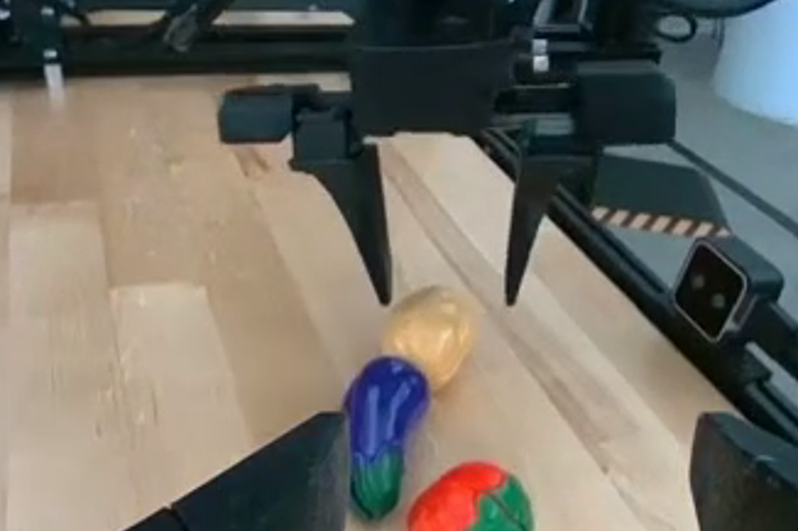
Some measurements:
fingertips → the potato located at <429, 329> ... 26 cm.
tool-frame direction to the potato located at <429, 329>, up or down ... Down.
